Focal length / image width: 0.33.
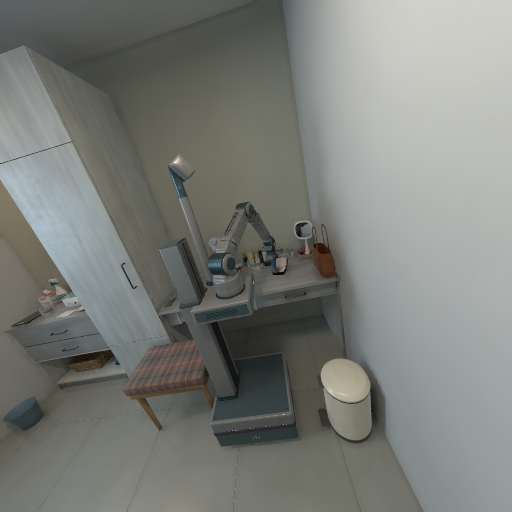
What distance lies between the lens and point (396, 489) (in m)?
0.896

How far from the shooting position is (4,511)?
45.77 inches

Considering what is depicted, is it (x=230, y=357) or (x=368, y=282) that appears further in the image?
(x=230, y=357)

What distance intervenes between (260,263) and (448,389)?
4.658ft

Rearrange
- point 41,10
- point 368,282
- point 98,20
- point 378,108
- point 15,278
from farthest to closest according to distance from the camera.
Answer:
point 15,278 > point 98,20 > point 41,10 > point 368,282 > point 378,108

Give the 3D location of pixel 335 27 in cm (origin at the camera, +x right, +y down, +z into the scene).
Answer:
(29.0, -83.5, 70.1)

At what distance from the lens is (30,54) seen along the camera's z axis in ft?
3.015

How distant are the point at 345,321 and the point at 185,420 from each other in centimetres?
137.1

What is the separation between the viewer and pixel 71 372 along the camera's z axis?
6.655ft

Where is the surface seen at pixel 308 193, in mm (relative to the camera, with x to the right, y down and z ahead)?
(454, -541, 1661)

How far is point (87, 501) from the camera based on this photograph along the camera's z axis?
43.90 inches

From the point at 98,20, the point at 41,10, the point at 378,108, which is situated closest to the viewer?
the point at 378,108

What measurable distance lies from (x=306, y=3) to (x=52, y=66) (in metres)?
1.329

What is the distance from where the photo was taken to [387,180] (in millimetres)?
597

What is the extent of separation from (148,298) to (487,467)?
1616 mm

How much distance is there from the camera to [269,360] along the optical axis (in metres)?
1.411

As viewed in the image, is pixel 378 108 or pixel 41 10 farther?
pixel 41 10

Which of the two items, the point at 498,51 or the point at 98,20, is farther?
the point at 98,20

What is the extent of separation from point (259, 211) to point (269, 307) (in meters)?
1.027

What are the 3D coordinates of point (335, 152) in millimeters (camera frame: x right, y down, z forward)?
(387, -503, 933)

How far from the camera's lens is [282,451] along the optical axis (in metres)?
1.117

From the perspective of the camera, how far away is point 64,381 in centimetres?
192.9

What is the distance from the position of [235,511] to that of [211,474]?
21.3cm
